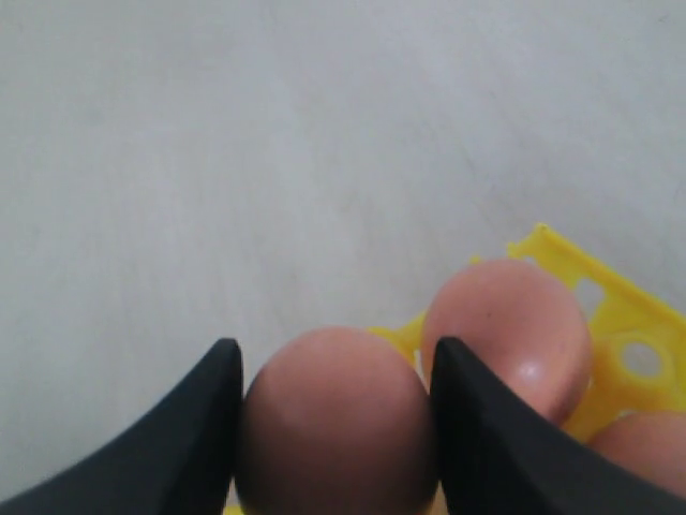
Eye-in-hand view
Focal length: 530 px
Query: Depth estimate for the brown egg at pixel <334, 424>, please. Answer in millimetres. No need to be exact. Format: JSON
Result: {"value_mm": 91}
Query: Do you think the point at <607, 427> or the point at <405, 380> is closer to the camera? Format: JSON
Result: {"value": "point at <405, 380>"}
Query: From where this photo was taken, how far away is the point at <379, 64> in millimetres? No need to be exact. Format: JSON
Result: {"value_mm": 302}
Query: Range to the point at <591, 47> in millimetres? No need to be exact. Format: JSON
Result: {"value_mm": 287}
Query: Depth order question: does the point at <489, 270> come after the point at <407, 227> going away from the camera? Format: JSON
Result: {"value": false}
